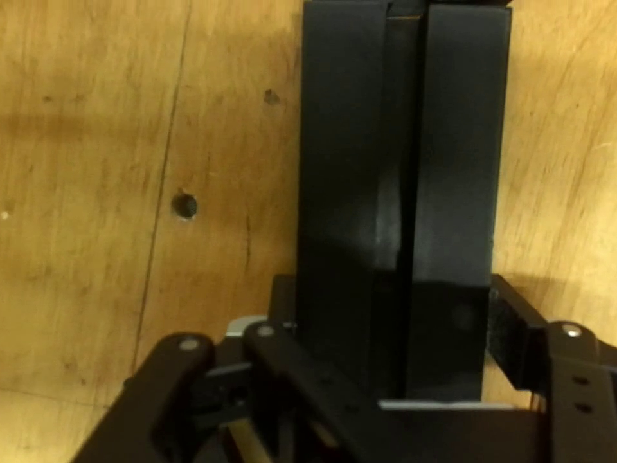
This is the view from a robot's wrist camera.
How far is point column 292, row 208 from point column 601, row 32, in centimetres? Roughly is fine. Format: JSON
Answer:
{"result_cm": 12}
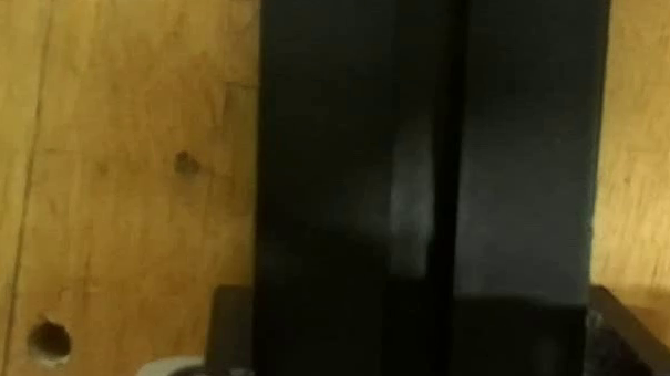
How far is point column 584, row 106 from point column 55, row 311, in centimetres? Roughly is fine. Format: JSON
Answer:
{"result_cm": 11}
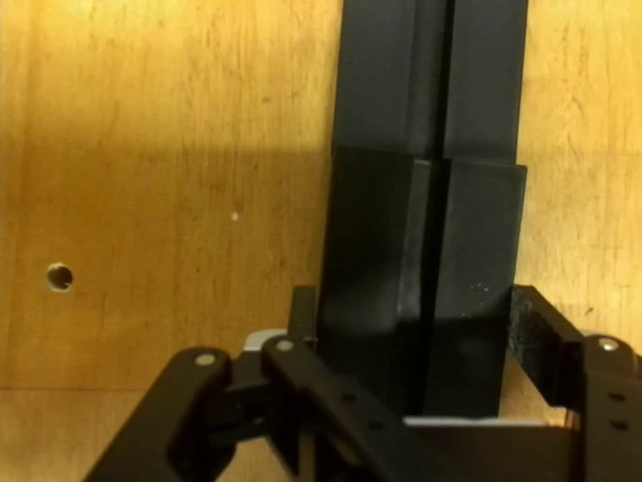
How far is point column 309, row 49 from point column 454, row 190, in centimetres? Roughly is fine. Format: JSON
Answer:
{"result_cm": 8}
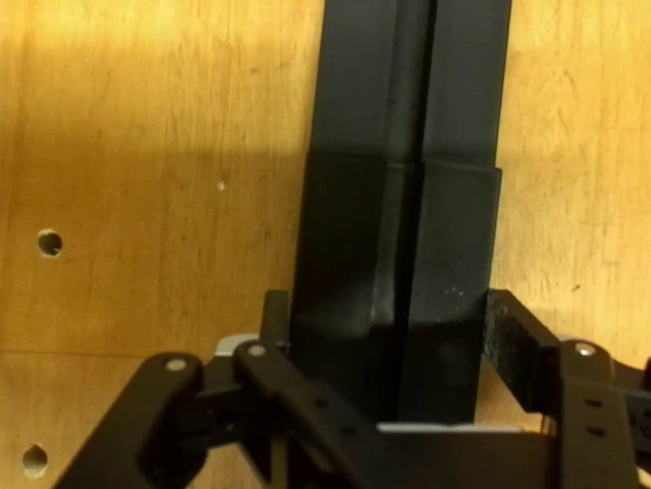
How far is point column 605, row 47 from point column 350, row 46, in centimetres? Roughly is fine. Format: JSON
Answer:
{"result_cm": 10}
